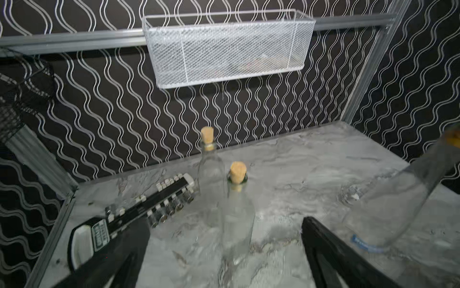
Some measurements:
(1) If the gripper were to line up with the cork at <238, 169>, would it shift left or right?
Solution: Right
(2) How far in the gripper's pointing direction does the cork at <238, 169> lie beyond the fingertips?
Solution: 0.113m
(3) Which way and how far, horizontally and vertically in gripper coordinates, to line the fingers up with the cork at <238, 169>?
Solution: Right: 0.016m, down: 0.048m
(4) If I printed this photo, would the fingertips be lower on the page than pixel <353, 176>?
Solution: Yes
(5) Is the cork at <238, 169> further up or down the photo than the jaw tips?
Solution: Up
